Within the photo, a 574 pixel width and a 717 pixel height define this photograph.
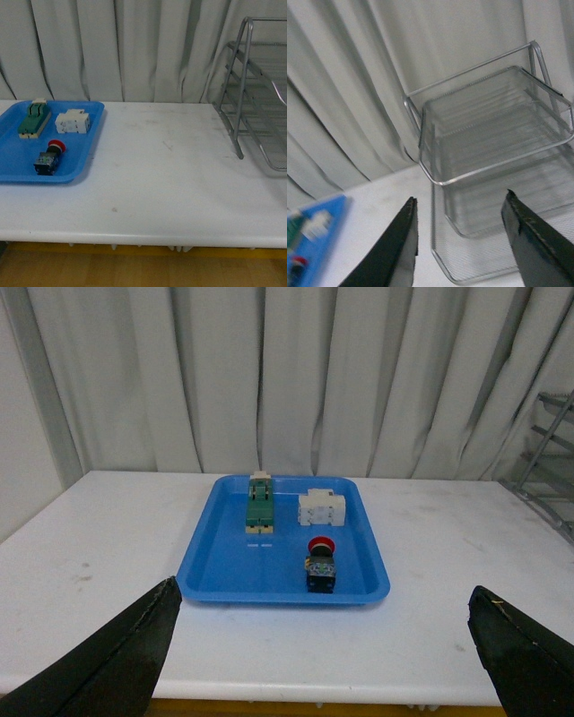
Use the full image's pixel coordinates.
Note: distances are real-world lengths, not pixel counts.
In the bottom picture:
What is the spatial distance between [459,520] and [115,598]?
0.56 metres

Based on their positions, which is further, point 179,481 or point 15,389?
point 179,481

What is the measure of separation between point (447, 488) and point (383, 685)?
494 mm

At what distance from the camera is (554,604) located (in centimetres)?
46.2

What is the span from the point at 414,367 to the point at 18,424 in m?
0.68

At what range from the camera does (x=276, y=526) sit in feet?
1.95

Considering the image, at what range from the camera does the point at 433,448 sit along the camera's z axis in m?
0.71

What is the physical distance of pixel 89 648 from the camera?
71mm

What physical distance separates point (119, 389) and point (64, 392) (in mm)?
103

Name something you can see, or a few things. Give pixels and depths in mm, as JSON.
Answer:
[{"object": "flat blue plastic tray", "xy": [234, 565], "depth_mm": 512}]

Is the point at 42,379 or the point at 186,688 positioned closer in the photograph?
the point at 186,688

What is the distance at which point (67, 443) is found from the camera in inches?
27.42

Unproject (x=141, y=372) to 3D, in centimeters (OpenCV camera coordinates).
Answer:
(-25.5, -23.8, 62.8)

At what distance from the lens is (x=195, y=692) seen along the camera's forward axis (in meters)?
0.35

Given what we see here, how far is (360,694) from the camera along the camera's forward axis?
35.6 centimetres

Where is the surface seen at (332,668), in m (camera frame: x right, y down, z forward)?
(0.049, 0.169, 0.374)

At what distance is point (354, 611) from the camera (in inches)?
17.54

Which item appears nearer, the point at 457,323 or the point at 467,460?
the point at 457,323
